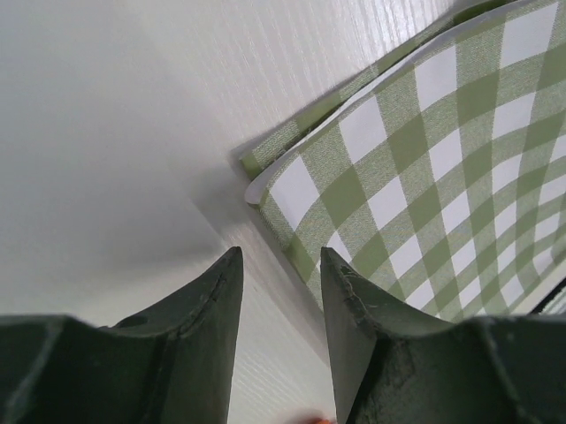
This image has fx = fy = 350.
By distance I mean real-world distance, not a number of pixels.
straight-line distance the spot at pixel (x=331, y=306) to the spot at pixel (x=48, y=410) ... 3.5 inches
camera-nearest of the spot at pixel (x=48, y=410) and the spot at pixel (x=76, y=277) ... the spot at pixel (x=48, y=410)
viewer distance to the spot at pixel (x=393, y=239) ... 8.3 inches
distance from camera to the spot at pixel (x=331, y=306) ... 4.4 inches
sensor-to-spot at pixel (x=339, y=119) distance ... 6.1 inches
